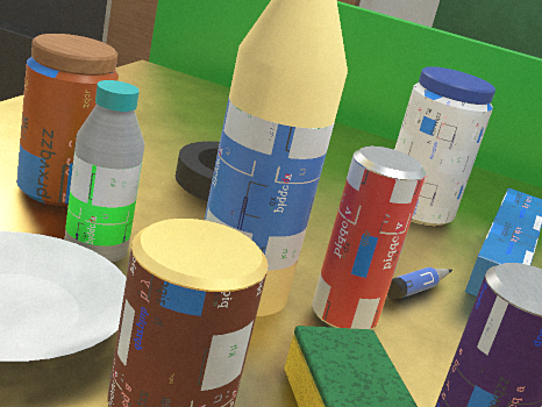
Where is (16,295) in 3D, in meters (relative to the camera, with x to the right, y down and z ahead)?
(-0.172, 0.062, 0.518)

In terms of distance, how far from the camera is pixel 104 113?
1.807 feet

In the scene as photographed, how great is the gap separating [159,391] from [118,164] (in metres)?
0.205

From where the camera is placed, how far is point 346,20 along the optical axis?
1.065 meters

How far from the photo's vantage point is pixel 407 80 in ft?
3.483

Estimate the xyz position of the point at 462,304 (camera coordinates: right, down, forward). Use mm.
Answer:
(165, 87, 654)

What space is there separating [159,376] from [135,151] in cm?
21.0

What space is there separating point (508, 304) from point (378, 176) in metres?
0.158

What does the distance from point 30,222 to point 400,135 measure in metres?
0.380

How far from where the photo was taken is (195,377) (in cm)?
40.2

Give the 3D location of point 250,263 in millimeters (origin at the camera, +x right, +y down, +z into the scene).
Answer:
(-11, 32, 406)

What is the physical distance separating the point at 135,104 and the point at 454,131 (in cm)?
33.8

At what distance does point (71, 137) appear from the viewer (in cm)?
62.9

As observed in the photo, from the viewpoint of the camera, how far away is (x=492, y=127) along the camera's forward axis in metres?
1.042

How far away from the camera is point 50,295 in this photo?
526 mm

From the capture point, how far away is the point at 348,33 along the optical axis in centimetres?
106.9

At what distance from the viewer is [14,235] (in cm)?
56.0

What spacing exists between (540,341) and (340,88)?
0.710ft
